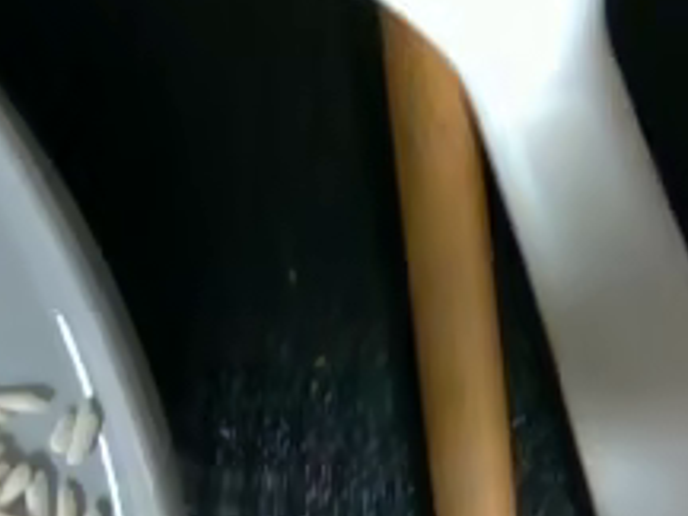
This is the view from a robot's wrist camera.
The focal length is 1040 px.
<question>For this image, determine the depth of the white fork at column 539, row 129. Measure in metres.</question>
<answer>From the viewpoint of this photo, the white fork at column 539, row 129 is 0.089 m away.</answer>
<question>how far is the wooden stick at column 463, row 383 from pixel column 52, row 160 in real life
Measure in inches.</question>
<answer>distance from pixel column 52, row 160 to the wooden stick at column 463, row 383 is roughly 1.8 in</answer>
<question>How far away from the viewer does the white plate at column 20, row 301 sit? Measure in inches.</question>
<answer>The camera is separated from the white plate at column 20, row 301 by 4.0 in.</answer>
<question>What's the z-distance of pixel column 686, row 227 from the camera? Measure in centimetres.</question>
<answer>Pixel column 686, row 227 is at a depth of 9.8 cm.</answer>
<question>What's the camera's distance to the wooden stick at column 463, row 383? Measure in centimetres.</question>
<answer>Looking through the camera, the wooden stick at column 463, row 383 is about 9.9 cm away.</answer>
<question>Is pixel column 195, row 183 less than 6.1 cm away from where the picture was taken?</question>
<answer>No.</answer>
